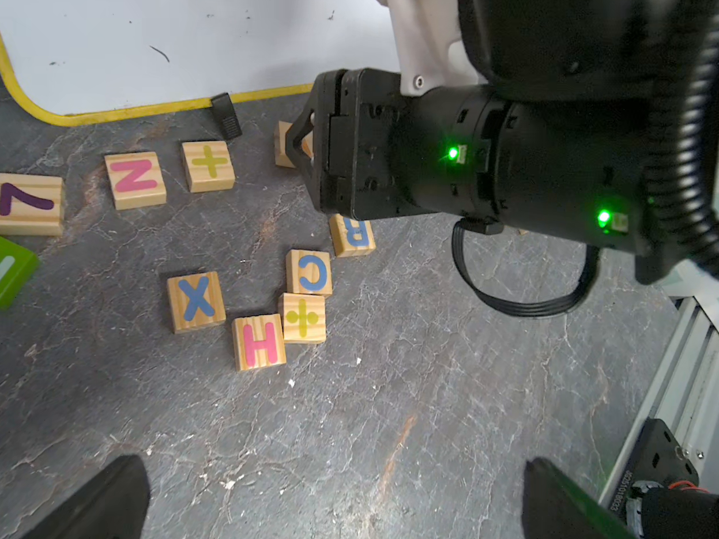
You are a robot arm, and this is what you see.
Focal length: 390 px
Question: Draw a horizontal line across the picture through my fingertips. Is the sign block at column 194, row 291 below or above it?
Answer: above

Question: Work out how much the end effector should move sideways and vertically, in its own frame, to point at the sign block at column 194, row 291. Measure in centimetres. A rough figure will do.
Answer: 8 cm left, 3 cm down

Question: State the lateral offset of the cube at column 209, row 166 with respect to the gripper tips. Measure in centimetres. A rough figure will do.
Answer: 8 cm left

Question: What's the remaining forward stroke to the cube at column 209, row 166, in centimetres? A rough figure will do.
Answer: 20 cm

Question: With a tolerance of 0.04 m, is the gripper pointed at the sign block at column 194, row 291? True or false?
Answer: false

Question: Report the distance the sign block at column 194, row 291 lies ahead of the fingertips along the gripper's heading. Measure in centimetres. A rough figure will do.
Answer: 14 cm

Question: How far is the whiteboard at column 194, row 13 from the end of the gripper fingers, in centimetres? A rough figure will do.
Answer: 25 cm

